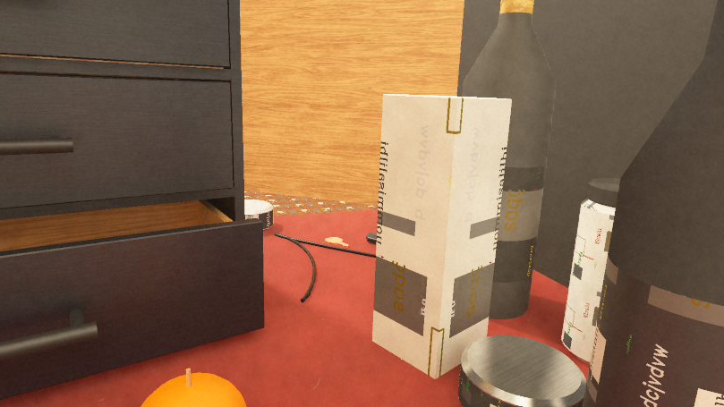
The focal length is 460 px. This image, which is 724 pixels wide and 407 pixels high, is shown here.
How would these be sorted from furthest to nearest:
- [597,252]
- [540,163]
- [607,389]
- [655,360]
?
[540,163] > [597,252] > [607,389] > [655,360]

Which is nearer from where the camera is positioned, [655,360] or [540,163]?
[655,360]

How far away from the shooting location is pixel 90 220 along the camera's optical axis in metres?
0.46

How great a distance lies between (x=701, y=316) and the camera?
0.544 ft

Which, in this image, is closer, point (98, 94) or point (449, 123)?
point (449, 123)

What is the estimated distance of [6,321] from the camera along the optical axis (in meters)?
0.30

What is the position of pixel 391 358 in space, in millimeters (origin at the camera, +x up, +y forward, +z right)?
(-131, 388, 25)

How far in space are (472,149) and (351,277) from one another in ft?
0.88

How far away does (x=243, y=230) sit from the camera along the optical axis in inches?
14.80

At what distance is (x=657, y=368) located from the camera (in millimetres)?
179

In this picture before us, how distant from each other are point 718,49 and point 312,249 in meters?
0.53

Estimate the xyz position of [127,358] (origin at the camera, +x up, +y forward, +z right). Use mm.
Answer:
(-116, 347, -176)

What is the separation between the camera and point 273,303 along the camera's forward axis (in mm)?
478

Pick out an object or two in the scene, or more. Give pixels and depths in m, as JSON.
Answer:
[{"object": "can", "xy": [519, 381], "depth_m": 0.304}, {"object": "box", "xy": [438, 224], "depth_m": 0.336}]

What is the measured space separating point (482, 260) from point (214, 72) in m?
0.29

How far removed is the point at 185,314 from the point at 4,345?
11.6 cm

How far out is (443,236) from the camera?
0.33m

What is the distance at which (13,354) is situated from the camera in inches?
10.85
